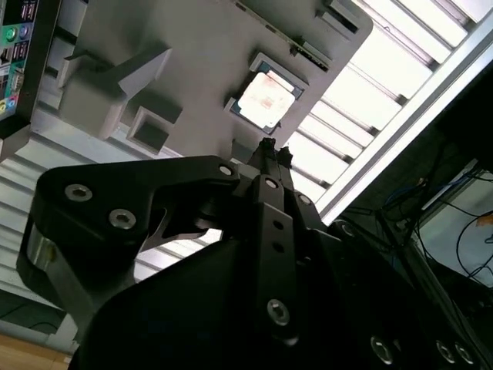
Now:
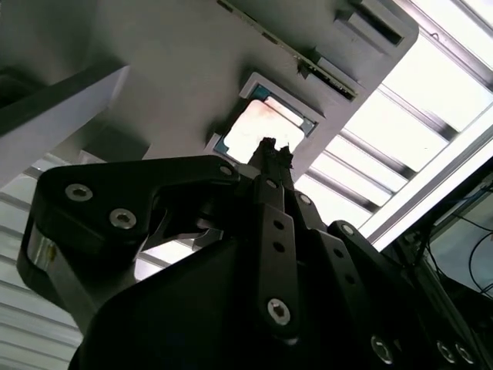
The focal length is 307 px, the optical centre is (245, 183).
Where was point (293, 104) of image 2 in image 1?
[286, 76]
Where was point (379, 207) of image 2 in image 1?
[353, 160]
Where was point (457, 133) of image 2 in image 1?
[408, 100]
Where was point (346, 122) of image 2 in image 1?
[325, 90]
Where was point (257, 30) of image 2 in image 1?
[262, 23]
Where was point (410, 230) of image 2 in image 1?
[401, 215]
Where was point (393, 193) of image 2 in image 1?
[363, 148]
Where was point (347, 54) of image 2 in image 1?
[324, 40]
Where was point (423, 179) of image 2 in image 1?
[385, 137]
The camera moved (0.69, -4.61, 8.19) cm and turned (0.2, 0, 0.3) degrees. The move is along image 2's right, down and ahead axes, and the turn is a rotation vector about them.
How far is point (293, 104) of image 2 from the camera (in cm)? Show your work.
Same point in image 1: (286, 76)
Lens distortion: small
Corrected for the turn = (286, 76) rotated by (-0.2, 0, -0.3) degrees = (285, 77)
Disparity in y = 77 - 104 = -27 px
Pixels from centre = 77 - 183 = -106 px
Depth = (focal length · move down - pixels from centre · move ahead) / disparity = (307 · (-4.61) - (-106) · 8.19) / (-27) = (-1415.27 - (-868.14)) / (-27) = -547.13 / (-27) = 20.3 cm
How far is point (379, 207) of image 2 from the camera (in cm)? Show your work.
Same point in image 1: (353, 160)
Lens distortion: small
Corrected for the turn = (353, 160) rotated by (-0.2, 0, -0.3) degrees = (353, 161)
Disparity in y = 161 - 207 = -46 px
Pixels from centre = 161 - 183 = -22 px
Depth = (focal length · move down - pixels from centre · move ahead) / disparity = (307 · (-4.61) - (-22) · 8.19) / (-46) = (-1415.27 - (-180.18)) / (-46) = -1235.09 / (-46) = 26.8 cm
